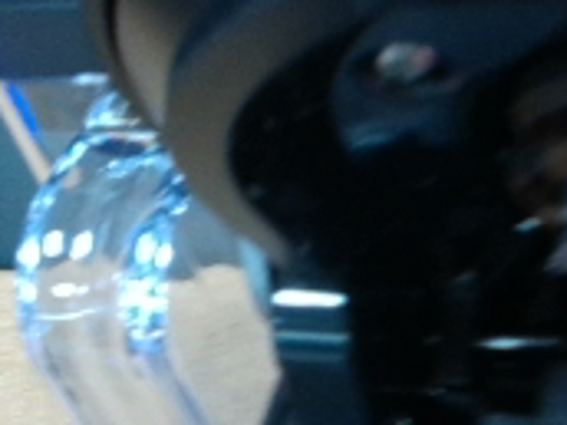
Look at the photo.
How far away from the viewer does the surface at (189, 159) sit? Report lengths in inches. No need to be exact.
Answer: 3 in.
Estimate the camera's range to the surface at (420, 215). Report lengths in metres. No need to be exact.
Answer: 0.12 m.
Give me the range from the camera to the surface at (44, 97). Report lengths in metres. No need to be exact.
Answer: 0.20 m.
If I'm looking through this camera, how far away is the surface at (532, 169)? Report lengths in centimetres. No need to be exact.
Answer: 9 cm.
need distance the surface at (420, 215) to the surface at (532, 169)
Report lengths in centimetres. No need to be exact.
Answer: 3 cm.
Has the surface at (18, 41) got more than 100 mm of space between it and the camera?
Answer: Yes.
